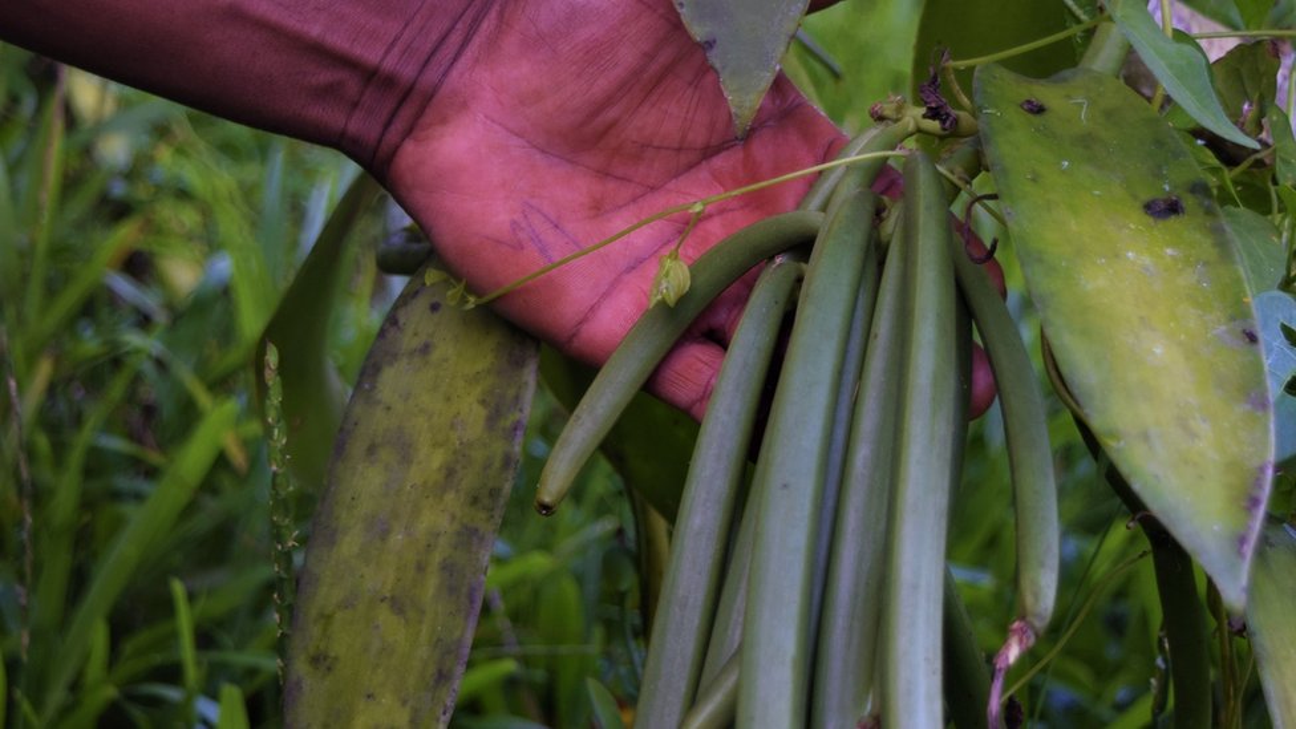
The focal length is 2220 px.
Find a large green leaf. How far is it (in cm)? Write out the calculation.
Position in the image: (1139, 302)
Edge pixels: (1048, 82), (1243, 600)
Apparent span = √((1243 − 1048)² + (600 − 82)²) = 553 px
Real span ≈ 13.0 cm
Depth = focal length × real span / apparent span = 2220 × 13.0 / 553 = 52.2 cm
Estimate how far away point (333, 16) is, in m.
0.70
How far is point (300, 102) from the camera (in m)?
0.70
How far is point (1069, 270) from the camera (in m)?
0.53
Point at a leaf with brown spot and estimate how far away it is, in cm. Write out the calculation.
Position in the image: (408, 518)
Edge pixels: (352, 725), (464, 311)
Apparent span = √((464 − 352)² + (725 − 311)²) = 429 px
Real span ≈ 12.4 cm
Depth = focal length × real span / apparent span = 2220 × 12.4 / 429 = 64.2 cm
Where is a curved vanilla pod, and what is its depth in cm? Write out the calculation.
Position in the image: (711, 502)
Edge pixels: (655, 725), (774, 259)
Apparent span = √((774 − 655)² + (725 − 259)²) = 481 px
Real span ≈ 12.3 cm
Depth = focal length × real span / apparent span = 2220 × 12.3 / 481 = 56.8 cm
